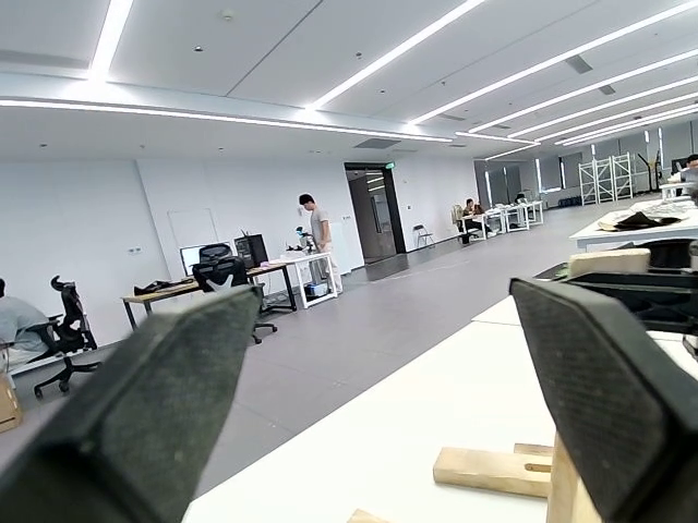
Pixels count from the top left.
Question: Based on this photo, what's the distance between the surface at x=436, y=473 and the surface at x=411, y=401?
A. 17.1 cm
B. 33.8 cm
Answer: A

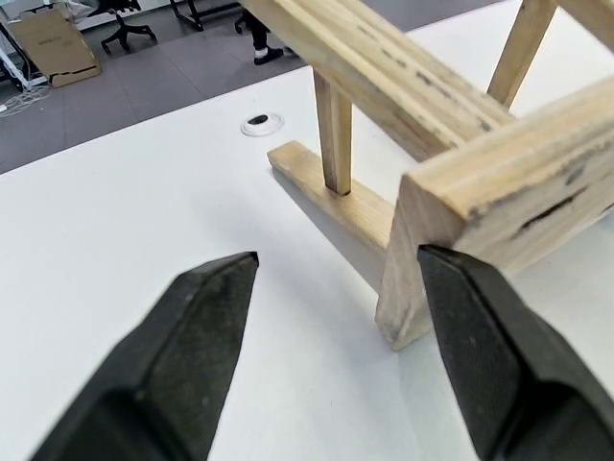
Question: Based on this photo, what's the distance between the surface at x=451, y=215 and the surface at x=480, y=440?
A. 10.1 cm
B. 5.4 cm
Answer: B

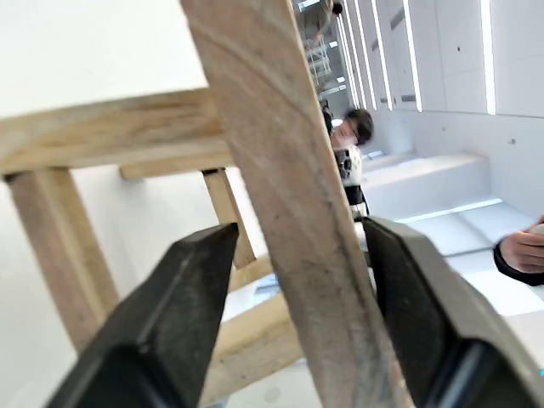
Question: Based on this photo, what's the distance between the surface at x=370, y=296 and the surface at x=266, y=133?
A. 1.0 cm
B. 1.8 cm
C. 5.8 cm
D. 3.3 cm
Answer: C

